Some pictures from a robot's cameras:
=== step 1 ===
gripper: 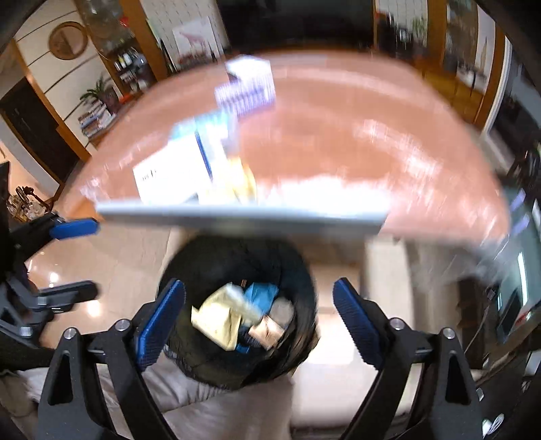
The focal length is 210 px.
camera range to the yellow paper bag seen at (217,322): 322 millimetres
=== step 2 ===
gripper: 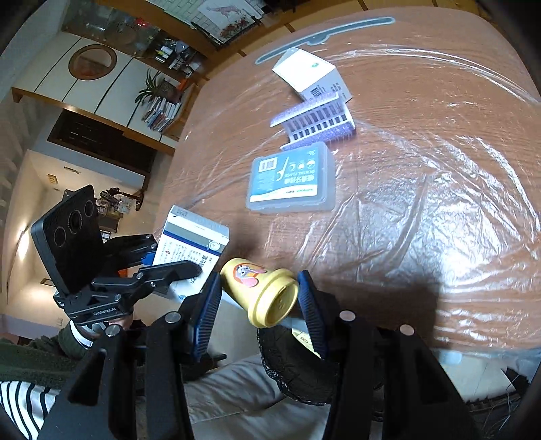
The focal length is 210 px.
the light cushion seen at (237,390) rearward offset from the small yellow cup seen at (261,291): 225 millimetres
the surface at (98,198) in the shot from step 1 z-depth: 243 millimetres
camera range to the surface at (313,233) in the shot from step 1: 171 millimetres
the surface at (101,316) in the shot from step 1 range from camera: 888 millimetres
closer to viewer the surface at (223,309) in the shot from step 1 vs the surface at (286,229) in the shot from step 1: the surface at (286,229) in the shot from step 1
